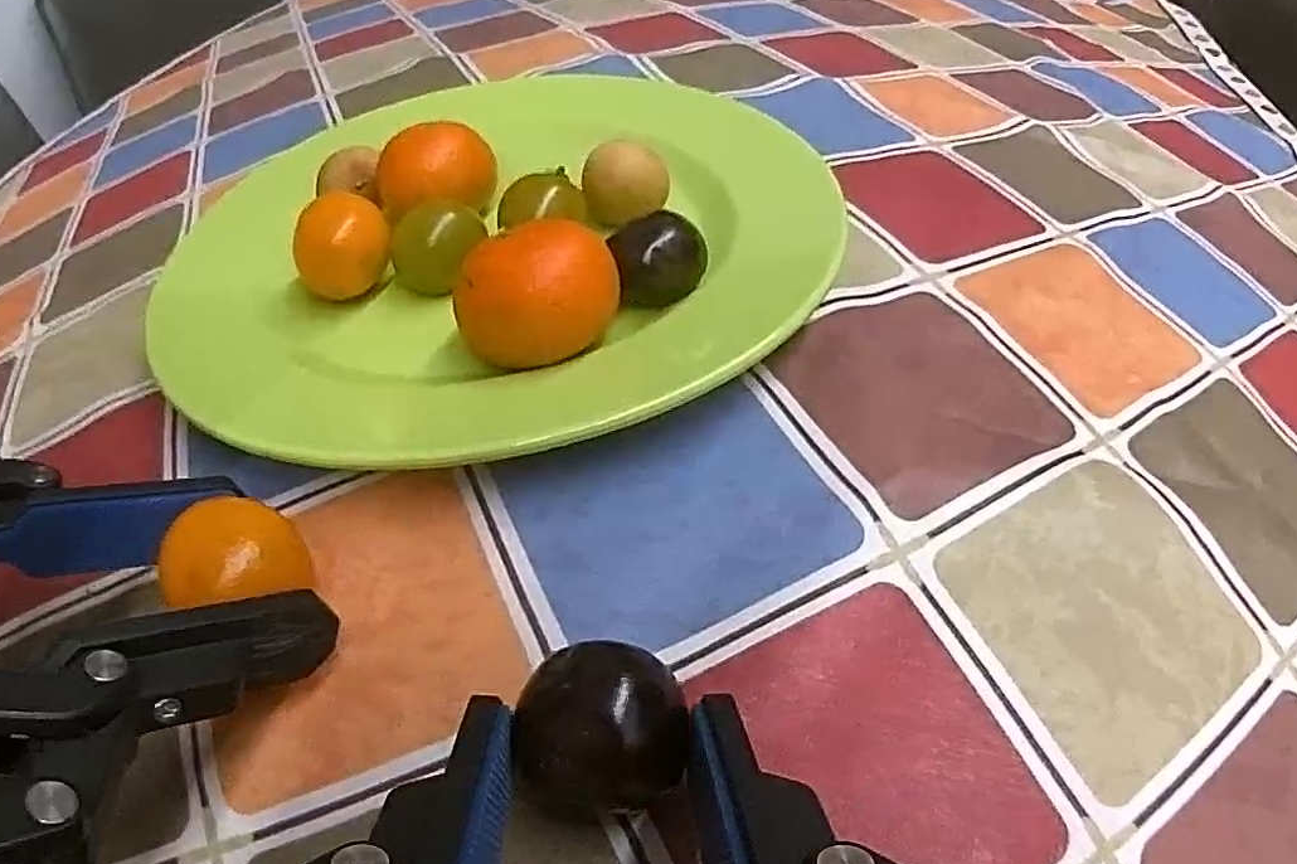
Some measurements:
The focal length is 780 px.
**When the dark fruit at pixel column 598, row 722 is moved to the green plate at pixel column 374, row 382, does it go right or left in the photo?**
left

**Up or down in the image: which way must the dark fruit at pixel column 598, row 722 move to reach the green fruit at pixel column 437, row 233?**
up

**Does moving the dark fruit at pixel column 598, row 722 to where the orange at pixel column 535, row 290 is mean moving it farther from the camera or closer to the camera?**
farther

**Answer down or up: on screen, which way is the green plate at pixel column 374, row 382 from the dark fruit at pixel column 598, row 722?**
up

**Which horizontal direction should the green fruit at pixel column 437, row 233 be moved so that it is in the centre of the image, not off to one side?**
right

